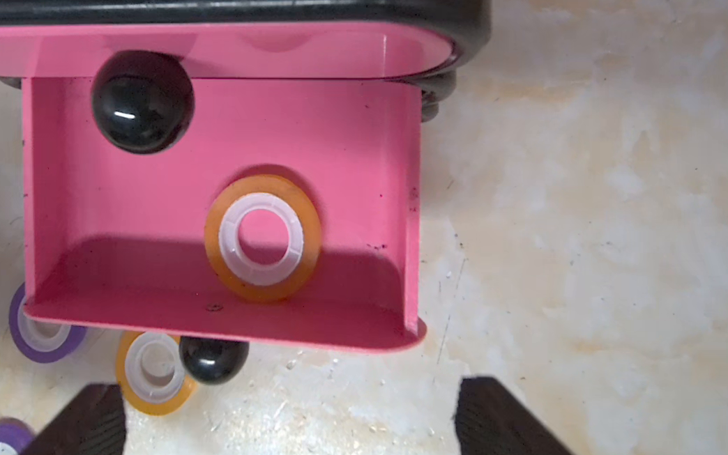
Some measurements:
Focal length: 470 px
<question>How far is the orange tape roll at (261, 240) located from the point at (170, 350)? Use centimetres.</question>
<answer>12.9</answer>
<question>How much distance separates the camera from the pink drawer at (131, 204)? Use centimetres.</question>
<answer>21.8</answer>
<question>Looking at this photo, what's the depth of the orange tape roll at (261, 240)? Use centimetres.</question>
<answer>21.9</answer>
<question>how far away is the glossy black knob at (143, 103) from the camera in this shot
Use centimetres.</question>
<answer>12.4</answer>
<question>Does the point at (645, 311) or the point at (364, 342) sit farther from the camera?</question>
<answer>point at (645, 311)</answer>
